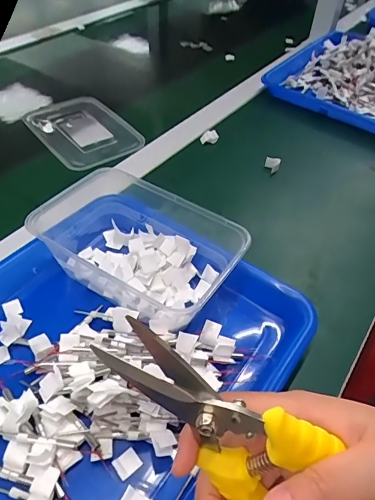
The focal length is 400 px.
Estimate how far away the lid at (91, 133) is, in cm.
55.5
